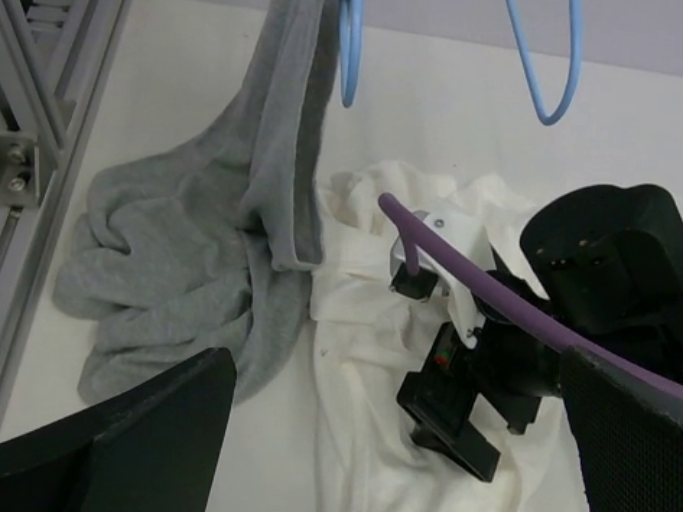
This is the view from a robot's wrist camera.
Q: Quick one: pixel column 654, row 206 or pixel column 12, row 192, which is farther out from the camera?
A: pixel column 12, row 192
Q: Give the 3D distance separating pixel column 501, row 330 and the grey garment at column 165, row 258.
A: roughly 0.269 metres
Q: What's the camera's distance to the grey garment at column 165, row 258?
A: roughly 0.459 metres
